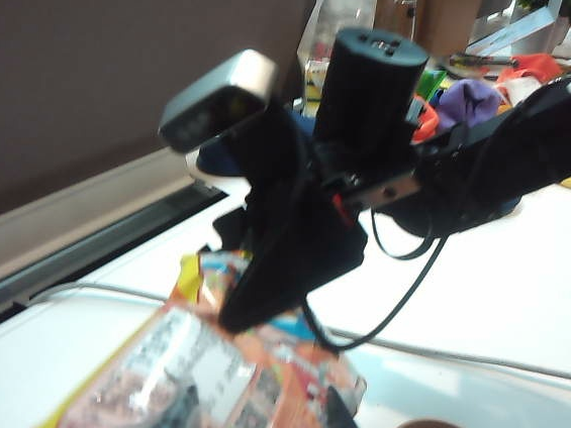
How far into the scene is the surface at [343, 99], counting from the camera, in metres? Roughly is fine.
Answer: 0.29 m
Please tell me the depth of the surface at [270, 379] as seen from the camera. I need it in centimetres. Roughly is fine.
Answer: 18 cm
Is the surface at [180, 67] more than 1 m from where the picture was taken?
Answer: no
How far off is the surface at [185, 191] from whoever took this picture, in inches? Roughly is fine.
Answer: 28 in
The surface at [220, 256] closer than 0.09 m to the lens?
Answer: no
